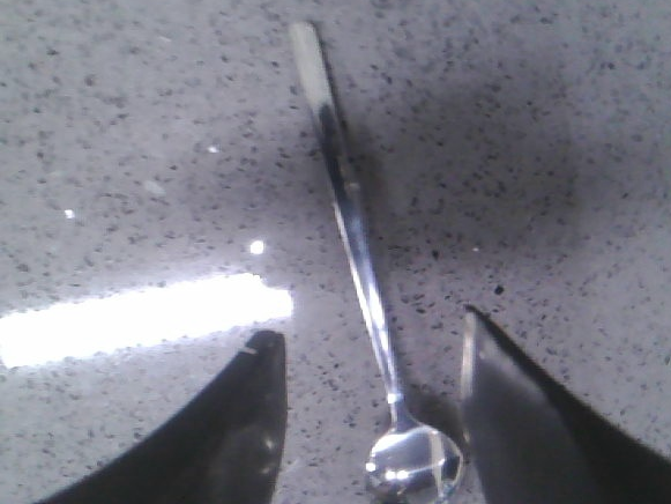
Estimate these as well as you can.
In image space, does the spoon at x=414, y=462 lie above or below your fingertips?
below
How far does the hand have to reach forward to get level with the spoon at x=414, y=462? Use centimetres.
6.6
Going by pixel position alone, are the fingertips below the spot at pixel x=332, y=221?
yes
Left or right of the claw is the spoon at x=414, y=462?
right
